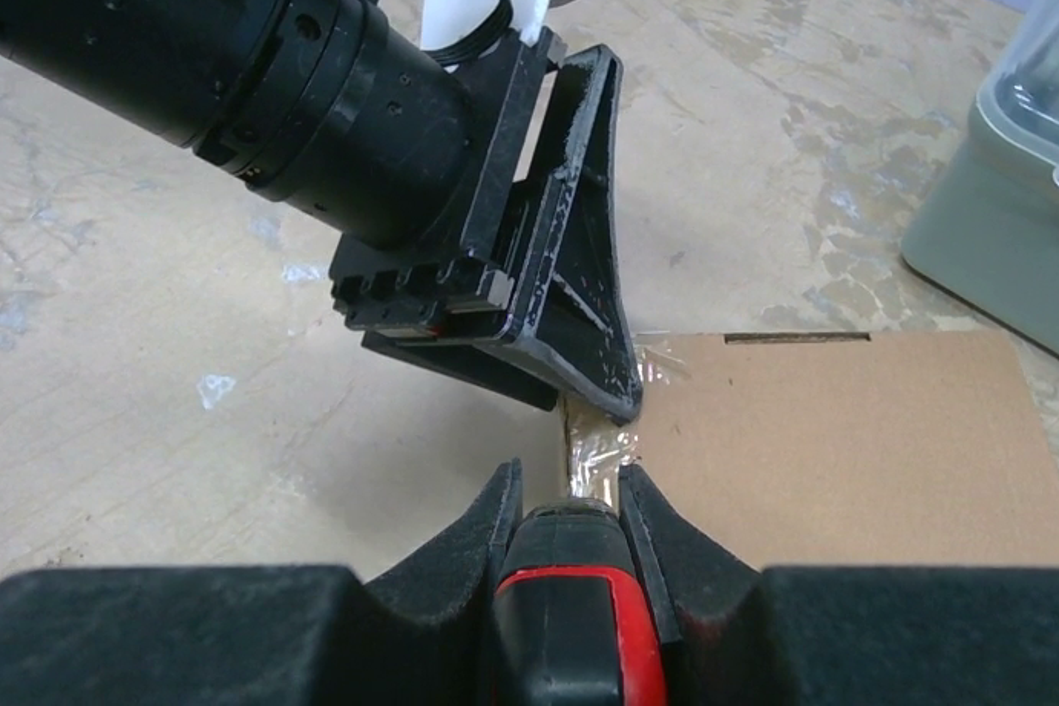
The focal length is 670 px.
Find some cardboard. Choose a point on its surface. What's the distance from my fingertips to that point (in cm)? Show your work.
Where the fingertips would meet: at (573, 465), depth ≈ 14.8 cm
Cardboard: at (839, 446), depth ≈ 23.9 cm
Ahead = object depth − fingertip depth = 23.9 − 14.8 = 9.1 cm
Right of the fingertips ≈ 9.4 cm
Down from the fingertips ≈ 0.9 cm
Straight-line distance = √(ahead² + right² + down²) = √(9.1² + 9.4² + 0.9²) = 13.1 cm
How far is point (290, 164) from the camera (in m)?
0.159
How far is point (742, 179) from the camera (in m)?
0.379
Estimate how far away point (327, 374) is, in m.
0.310
